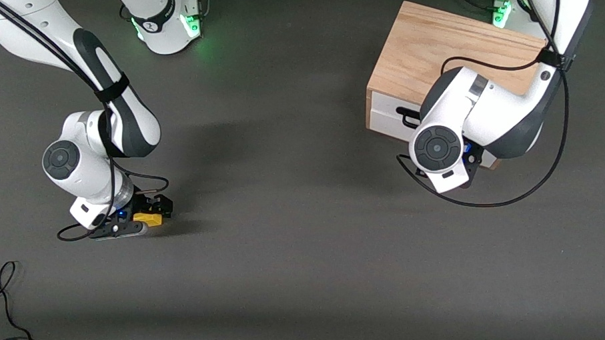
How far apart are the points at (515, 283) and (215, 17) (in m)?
1.10
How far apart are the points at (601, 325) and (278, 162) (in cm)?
84.2
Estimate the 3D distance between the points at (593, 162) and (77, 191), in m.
1.16
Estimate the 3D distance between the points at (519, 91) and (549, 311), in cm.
49.5
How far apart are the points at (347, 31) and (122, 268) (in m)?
0.87
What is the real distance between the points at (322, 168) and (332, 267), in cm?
25.4
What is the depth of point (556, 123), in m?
1.14
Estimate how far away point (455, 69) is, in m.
0.68
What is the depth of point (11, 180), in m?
1.15
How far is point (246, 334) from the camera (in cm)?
99.1
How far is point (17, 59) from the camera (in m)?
1.29
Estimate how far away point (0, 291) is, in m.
1.04
